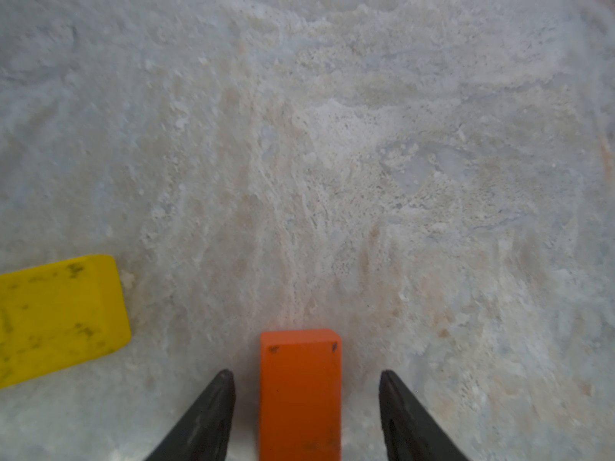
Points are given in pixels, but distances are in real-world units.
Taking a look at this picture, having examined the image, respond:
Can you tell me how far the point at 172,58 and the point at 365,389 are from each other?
150 millimetres

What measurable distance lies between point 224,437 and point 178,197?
3.16 inches

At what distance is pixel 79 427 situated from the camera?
0.087 meters

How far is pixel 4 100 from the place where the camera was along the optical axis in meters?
0.090

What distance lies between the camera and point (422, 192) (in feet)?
0.409

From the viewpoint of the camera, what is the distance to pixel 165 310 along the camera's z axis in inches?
3.75

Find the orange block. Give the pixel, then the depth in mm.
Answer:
[300, 399], 89 mm

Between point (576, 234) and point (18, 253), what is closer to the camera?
point (18, 253)

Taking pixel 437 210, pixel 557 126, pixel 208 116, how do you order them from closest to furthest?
1. pixel 208 116
2. pixel 437 210
3. pixel 557 126

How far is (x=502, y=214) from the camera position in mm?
134

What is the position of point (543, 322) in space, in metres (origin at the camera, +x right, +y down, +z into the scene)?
(0.124, 0.045, 0.135)

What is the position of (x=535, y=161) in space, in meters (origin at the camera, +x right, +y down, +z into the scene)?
(0.125, -0.036, 0.142)

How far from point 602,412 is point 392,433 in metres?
0.149

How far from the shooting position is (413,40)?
13.1 cm

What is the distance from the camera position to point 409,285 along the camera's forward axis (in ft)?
0.390

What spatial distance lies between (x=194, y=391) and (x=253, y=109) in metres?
0.106

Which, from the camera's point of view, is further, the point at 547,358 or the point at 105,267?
the point at 547,358

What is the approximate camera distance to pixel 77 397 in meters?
0.087
